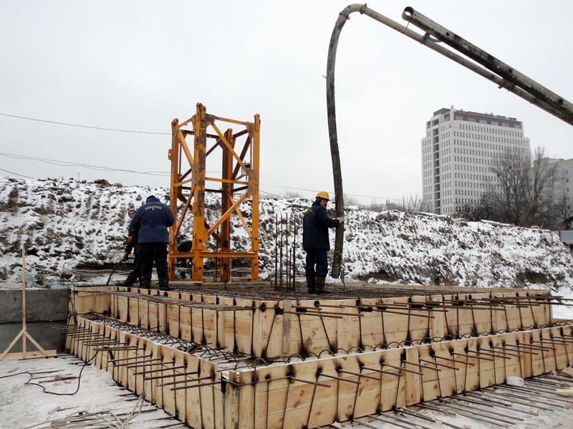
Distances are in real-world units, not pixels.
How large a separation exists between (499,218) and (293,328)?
136 feet

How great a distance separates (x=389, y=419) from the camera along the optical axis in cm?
407

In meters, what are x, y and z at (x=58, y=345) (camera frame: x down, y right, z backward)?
(2.22, -3.86, -7.67)

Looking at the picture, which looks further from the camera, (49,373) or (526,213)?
(526,213)

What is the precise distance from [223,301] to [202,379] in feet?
4.57

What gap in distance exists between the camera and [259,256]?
46.5ft

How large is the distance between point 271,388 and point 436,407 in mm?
1867

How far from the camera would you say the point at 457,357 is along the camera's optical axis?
16.4ft

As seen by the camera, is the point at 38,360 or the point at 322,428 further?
the point at 38,360

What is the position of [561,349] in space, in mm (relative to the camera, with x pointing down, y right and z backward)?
(1854, 3771, -6207)

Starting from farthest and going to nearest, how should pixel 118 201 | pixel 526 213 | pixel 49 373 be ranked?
pixel 526 213
pixel 118 201
pixel 49 373

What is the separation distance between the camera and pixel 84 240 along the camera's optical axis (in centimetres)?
1187

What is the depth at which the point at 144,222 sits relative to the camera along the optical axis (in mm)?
7805

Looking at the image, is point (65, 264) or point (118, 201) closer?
point (65, 264)

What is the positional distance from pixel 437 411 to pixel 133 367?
9.74 feet

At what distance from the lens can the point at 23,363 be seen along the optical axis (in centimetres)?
668

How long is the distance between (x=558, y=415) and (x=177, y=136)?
28.7 ft

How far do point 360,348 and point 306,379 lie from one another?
1.23 m

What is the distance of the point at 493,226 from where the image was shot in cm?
2206

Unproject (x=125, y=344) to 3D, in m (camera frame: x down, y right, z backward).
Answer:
(1.53, -1.89, -5.34)

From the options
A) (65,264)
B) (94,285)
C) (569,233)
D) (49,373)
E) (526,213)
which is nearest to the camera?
(49,373)

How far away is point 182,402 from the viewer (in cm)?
401

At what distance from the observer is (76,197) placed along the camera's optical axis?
41.8 feet
